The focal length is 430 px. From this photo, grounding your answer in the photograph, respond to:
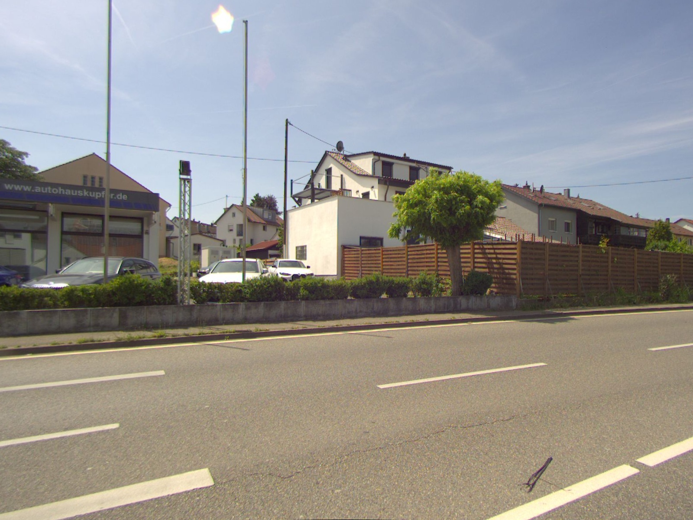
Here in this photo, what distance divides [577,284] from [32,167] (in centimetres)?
4213

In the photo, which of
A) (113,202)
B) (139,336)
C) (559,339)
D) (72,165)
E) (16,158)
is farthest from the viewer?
(72,165)

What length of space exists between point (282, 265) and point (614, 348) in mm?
15909

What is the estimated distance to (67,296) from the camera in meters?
8.63

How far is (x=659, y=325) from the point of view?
413 inches

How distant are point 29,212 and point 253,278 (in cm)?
1407

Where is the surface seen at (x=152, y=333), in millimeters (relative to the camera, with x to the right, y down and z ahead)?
(-3543, 1276, 7792)

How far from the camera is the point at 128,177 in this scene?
4970 cm

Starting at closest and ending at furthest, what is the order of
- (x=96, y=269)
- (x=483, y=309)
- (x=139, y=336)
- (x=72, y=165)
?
(x=139, y=336) → (x=96, y=269) → (x=483, y=309) → (x=72, y=165)

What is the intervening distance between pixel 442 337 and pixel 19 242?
1014 inches

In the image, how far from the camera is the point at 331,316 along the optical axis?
10.6 m

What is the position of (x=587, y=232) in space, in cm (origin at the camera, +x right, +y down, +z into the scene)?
(2553, -280, 4512)

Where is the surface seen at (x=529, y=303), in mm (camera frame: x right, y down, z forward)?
(5928, 1334, 13760)

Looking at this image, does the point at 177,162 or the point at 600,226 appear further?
the point at 600,226

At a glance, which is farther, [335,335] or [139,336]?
[335,335]

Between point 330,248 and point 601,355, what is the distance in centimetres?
1776

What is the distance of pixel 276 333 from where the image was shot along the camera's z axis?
858 cm

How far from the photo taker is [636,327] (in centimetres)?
1011

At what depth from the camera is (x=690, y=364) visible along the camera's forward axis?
257 inches

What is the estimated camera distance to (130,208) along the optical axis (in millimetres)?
18543

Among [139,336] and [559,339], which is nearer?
[139,336]

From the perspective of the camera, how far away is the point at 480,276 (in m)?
13.2

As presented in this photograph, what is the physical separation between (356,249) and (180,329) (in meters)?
14.6
